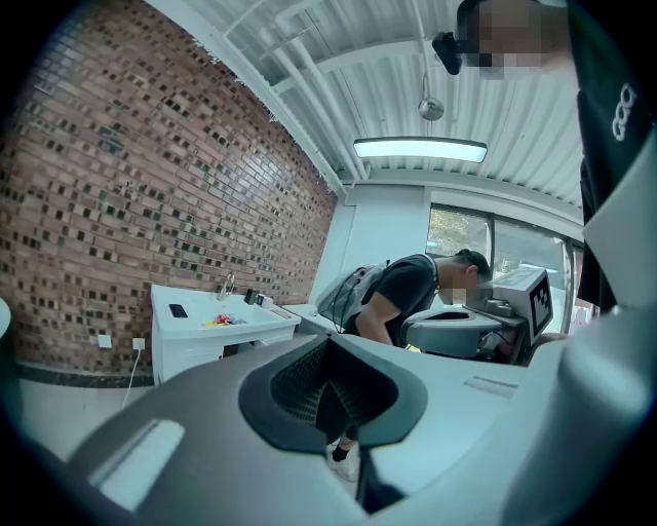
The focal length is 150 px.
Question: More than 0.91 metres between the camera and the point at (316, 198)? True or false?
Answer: True

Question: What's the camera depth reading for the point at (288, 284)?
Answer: I'd say 1.84 metres.

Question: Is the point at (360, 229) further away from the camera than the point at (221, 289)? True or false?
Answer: True

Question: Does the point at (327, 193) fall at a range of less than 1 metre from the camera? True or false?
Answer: False

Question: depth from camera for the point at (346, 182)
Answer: I'd say 2.34 metres.

